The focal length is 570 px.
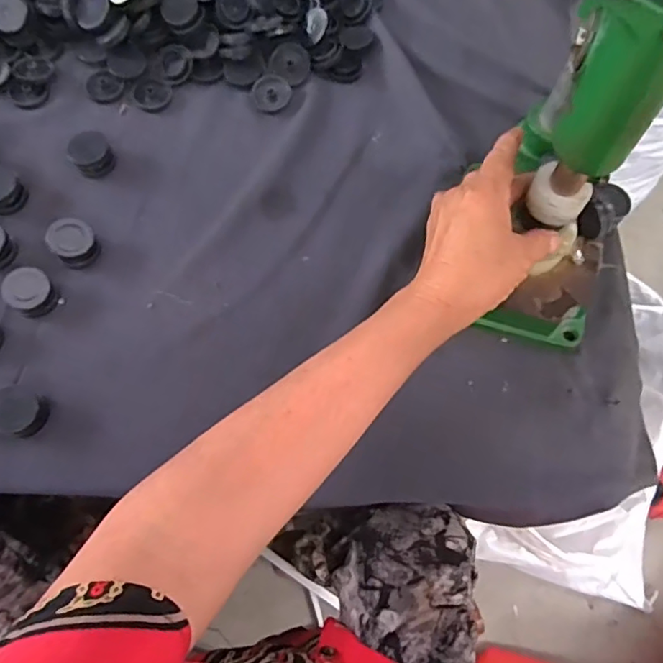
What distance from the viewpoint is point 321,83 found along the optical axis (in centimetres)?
54.2

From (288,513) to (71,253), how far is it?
10.51 inches

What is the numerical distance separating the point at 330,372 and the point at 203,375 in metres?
0.129

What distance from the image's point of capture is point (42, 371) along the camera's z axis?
1.386ft

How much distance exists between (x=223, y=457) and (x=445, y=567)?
0.209 metres

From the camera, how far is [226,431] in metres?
0.312

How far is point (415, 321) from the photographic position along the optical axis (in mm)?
353

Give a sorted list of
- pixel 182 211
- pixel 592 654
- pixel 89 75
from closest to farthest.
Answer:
pixel 182 211 → pixel 89 75 → pixel 592 654

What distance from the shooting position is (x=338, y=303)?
17.58 inches

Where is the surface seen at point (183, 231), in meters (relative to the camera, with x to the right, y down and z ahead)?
(-0.119, -0.078, 0.472)

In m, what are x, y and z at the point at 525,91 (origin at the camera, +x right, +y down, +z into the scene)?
(0.175, -0.213, 0.536)

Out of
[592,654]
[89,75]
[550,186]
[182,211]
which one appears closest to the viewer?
[550,186]

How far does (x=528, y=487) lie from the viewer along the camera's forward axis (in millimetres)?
403

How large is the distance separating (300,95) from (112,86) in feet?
0.545

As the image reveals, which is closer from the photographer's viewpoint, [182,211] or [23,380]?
[23,380]

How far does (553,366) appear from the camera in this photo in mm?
436

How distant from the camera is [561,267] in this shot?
17.20 inches

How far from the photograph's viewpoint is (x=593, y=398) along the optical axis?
1.382ft

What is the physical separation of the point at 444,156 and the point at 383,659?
0.417 metres

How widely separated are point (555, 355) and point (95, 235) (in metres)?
0.370

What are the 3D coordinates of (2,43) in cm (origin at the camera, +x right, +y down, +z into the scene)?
(-29.0, -25.1, 53.8)

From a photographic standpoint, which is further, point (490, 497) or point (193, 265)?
point (193, 265)

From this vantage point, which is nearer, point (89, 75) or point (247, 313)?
point (247, 313)
